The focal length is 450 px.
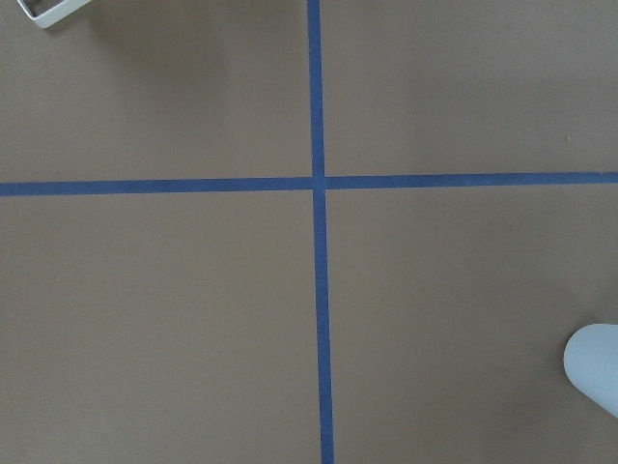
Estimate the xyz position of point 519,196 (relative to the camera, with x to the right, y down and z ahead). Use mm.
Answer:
(170, -31, 365)

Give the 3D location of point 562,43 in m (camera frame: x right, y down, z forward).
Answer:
(0.208, -0.157, 0.367)

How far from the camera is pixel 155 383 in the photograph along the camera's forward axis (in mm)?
345

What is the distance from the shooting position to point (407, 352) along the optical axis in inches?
14.13

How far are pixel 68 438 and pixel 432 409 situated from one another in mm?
283

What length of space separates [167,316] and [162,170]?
11.2 centimetres

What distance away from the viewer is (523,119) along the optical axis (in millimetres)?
365

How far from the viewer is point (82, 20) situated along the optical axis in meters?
0.339

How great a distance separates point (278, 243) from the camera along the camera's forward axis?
0.351 metres

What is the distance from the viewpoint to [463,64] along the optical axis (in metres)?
0.361

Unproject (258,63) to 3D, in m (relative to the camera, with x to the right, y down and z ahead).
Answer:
(-0.040, -0.133, 0.349)

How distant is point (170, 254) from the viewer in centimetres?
34.5

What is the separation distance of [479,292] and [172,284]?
0.243 metres

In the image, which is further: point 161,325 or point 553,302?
point 553,302

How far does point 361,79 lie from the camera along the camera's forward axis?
1.165ft

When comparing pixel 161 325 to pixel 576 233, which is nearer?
pixel 161 325

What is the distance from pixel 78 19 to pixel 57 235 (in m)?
0.164

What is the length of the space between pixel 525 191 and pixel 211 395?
0.298 meters

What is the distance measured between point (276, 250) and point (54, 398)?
202 mm

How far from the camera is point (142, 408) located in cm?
34.4
